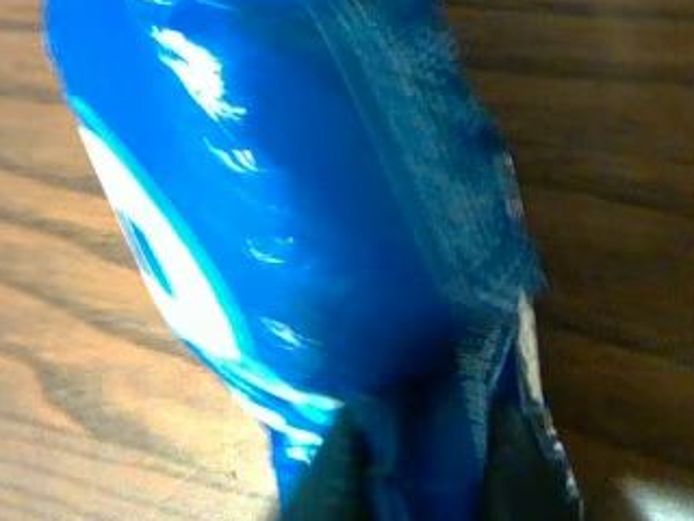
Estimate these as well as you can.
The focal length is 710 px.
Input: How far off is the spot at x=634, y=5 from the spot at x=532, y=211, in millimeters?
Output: 28 mm
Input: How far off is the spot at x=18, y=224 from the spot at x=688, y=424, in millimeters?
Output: 120 mm
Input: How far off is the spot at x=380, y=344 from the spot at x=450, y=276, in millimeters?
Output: 10 mm
